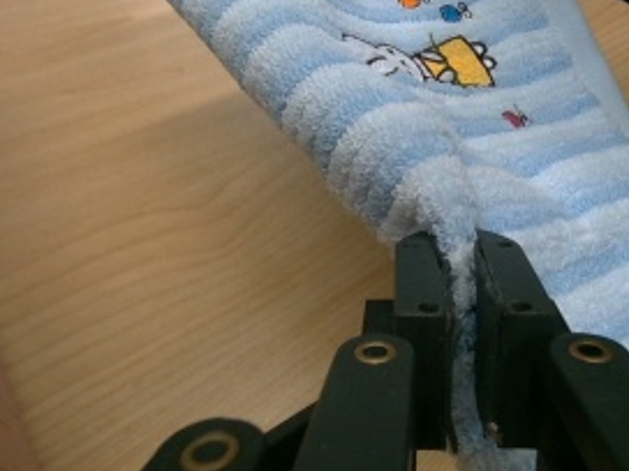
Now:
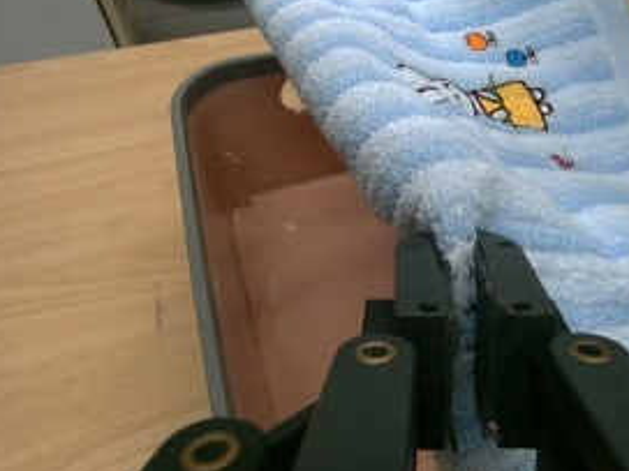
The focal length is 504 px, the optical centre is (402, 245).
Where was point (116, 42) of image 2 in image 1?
out of view
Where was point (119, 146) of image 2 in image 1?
out of view
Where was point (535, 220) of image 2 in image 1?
moved
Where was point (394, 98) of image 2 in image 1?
moved
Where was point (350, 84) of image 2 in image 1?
moved
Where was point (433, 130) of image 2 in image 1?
moved
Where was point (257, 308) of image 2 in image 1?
out of view
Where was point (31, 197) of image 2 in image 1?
out of view
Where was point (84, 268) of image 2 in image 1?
out of view
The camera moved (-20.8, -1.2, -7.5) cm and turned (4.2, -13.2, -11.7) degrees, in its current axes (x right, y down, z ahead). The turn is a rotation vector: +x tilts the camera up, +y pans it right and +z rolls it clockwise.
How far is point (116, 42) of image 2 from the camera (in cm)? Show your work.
Same point in image 1: out of view, so can't triangulate
Estimated depth ≈ 126.9 cm
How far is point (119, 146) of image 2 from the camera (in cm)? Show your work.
Same point in image 1: out of view, so can't triangulate
Estimated depth ≈ 34.8 cm
